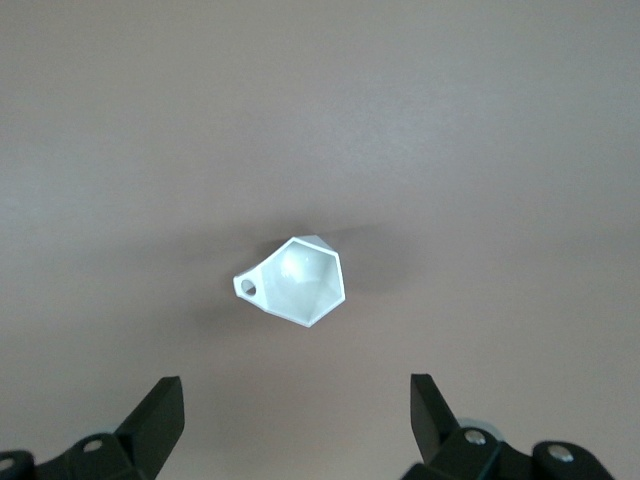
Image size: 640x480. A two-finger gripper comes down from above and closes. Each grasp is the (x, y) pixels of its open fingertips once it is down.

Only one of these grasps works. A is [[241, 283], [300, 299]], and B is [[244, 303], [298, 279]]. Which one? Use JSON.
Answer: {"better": "B", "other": "too_narrow"}

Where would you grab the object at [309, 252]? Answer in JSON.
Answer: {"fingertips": [[307, 329], [343, 271]]}

